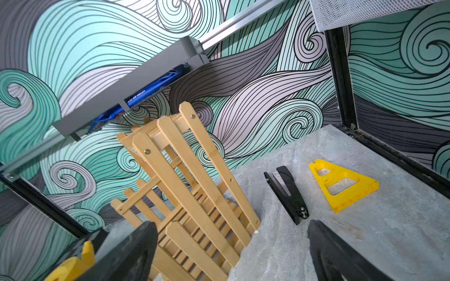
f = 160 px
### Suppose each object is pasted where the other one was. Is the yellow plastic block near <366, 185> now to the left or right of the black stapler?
Left

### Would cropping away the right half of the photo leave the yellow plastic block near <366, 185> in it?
No

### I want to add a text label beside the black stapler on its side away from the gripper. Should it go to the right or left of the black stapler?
Right

